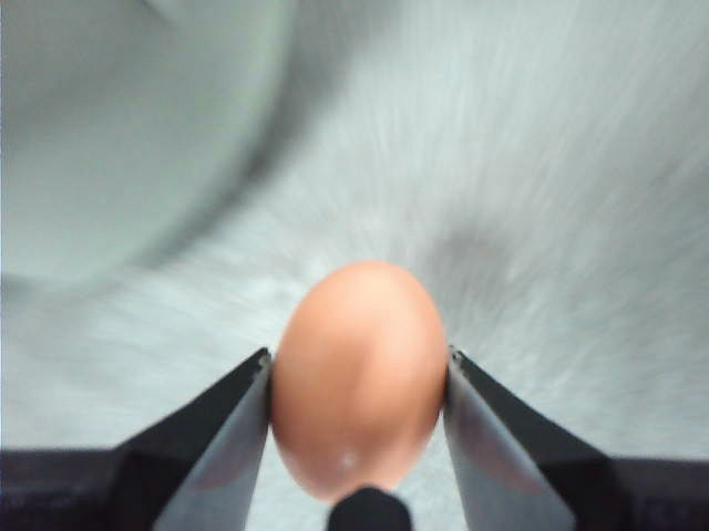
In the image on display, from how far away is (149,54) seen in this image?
20.0 cm

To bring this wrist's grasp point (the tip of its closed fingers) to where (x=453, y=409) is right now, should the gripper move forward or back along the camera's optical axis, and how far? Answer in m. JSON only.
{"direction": "back", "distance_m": 0.018}

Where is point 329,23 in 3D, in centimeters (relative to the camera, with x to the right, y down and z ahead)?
(-1.4, -10.2, 21.2)

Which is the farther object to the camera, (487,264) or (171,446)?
(487,264)

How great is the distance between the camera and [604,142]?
0.196 m

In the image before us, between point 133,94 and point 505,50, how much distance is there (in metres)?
0.150

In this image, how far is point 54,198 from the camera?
0.194 meters

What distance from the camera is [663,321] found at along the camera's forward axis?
0.190 m

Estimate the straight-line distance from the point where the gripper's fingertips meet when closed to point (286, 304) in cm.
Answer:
8.2

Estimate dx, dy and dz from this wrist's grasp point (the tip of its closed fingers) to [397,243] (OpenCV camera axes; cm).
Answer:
(1.4, -3.4, 7.1)

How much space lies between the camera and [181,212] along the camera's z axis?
7.09 inches

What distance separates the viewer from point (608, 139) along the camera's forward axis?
0.644ft

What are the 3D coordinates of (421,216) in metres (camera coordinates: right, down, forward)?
(0.024, -0.020, 0.204)

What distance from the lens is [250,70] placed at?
169 millimetres

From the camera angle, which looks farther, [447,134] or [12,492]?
[447,134]

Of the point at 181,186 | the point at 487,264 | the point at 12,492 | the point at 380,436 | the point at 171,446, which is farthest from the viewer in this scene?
the point at 487,264

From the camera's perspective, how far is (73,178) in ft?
0.638

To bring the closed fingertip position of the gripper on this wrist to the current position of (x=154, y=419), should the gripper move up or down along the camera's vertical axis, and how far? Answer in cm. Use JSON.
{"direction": "down", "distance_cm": 4.0}

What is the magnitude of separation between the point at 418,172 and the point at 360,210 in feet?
0.093

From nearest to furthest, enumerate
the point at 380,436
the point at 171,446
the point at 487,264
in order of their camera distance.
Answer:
the point at 171,446
the point at 380,436
the point at 487,264

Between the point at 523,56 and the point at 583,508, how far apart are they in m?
0.181

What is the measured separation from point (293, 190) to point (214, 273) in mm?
49

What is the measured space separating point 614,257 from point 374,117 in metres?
0.110

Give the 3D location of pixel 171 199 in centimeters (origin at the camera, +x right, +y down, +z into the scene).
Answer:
(-6.8, -2.3, 17.8)

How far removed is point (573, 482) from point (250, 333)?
0.159 meters

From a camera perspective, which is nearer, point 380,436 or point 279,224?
point 380,436

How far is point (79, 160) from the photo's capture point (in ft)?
0.645
